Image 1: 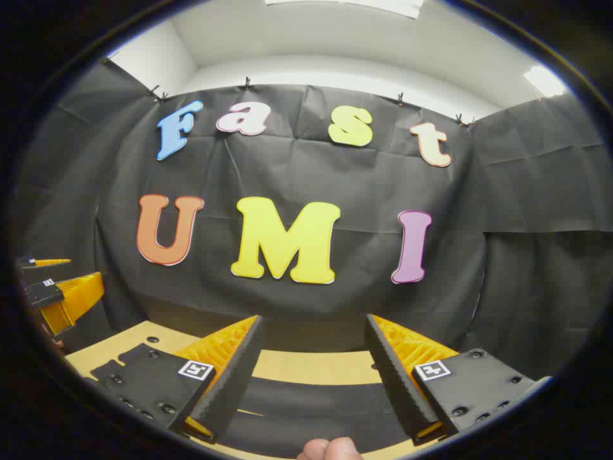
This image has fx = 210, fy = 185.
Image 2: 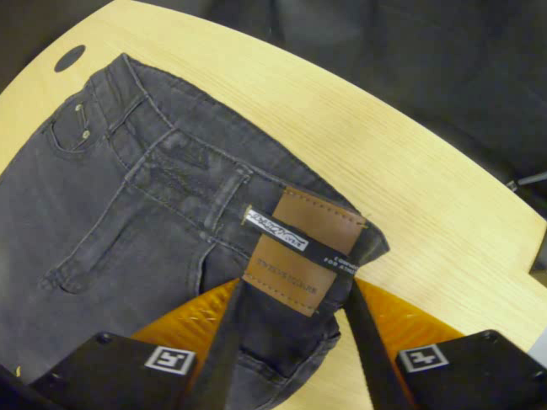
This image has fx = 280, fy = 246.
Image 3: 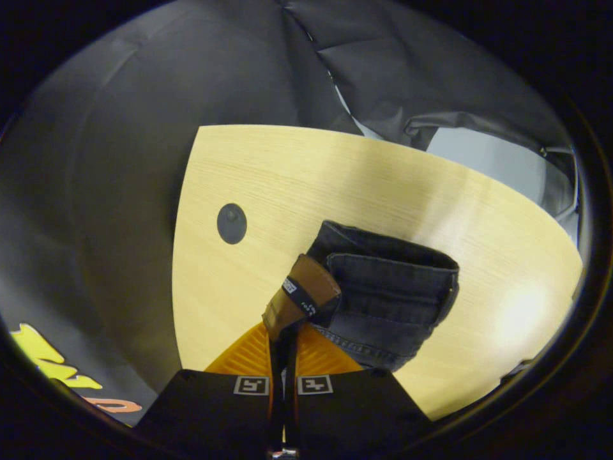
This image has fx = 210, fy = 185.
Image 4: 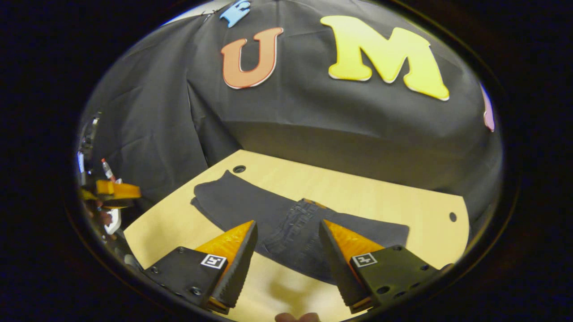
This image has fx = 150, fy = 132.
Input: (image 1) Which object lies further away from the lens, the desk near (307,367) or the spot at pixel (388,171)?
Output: the spot at pixel (388,171)
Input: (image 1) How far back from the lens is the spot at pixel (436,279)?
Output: 72 cm
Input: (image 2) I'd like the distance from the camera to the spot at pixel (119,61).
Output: 22 cm
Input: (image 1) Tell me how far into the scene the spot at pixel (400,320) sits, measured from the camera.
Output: 71 cm
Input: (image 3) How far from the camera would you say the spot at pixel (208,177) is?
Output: 28 cm
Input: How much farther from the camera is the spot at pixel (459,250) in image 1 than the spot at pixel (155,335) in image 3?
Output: 41 cm
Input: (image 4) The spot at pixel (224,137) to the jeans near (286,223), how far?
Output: 68 cm
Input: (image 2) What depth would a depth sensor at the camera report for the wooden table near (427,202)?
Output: 16 cm
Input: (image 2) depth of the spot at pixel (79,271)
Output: 15 cm
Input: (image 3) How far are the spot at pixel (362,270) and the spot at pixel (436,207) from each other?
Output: 10 cm
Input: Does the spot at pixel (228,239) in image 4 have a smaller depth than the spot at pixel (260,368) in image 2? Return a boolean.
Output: true
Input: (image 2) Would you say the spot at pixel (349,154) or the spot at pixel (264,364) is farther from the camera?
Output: the spot at pixel (349,154)
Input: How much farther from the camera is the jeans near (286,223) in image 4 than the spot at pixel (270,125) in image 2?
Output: 8 cm
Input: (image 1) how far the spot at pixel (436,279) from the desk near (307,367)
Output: 66 cm
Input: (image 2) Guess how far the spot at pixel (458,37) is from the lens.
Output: 47 cm
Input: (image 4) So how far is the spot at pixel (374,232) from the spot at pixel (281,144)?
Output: 47 cm
